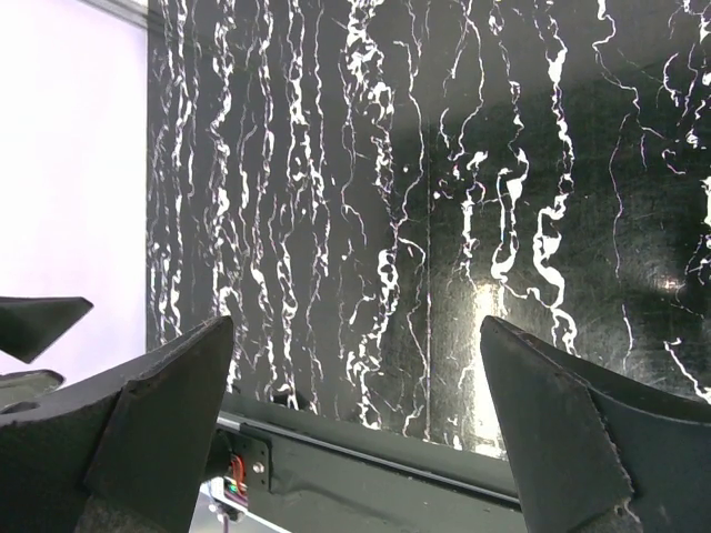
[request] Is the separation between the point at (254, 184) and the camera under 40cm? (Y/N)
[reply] N.
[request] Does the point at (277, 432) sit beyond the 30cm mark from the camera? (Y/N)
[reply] Y.
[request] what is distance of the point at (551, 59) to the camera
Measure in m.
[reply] Seen from the camera, the point at (551, 59) lies at a depth of 0.38m.
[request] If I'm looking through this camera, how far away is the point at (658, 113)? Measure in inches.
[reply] The point at (658, 113) appears at a camera distance of 13in.
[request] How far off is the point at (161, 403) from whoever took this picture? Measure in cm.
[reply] The z-distance from the camera to the point at (161, 403) is 10cm.
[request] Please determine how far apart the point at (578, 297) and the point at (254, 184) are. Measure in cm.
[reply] Straight-line distance, the point at (578, 297) to the point at (254, 184): 44cm.
